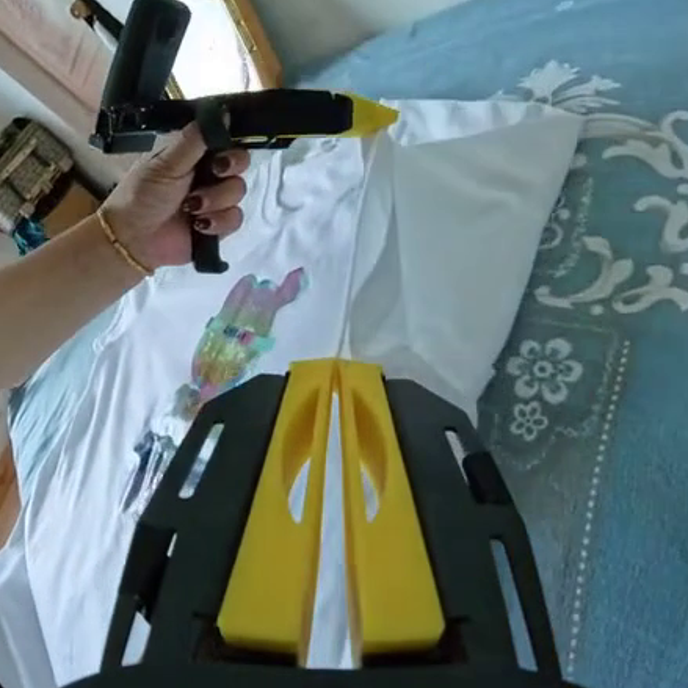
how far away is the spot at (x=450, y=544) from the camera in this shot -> 6.9 centimetres
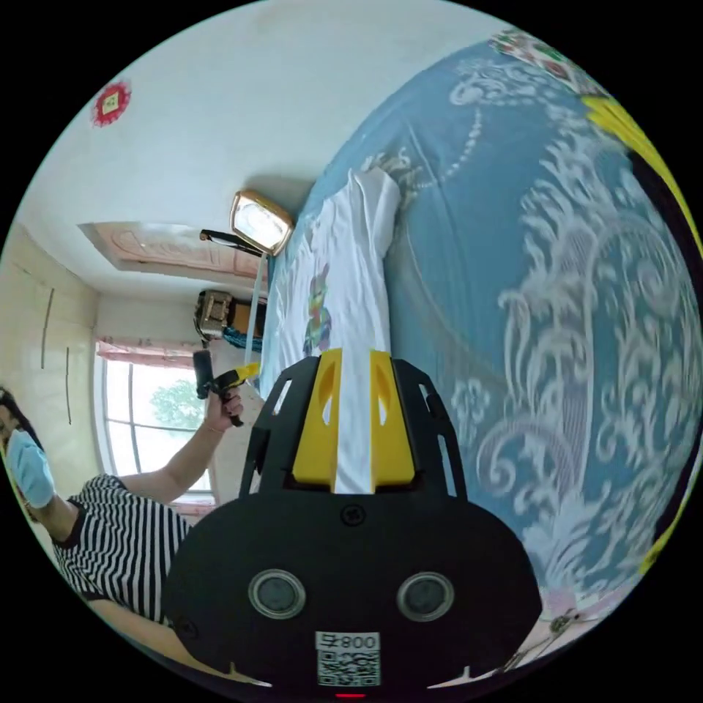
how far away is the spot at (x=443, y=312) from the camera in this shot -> 20.7 centimetres
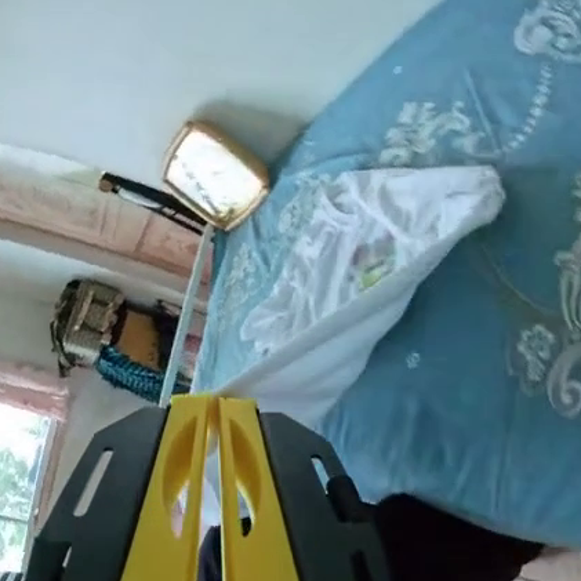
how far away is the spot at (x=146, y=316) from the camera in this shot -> 284.2 centimetres
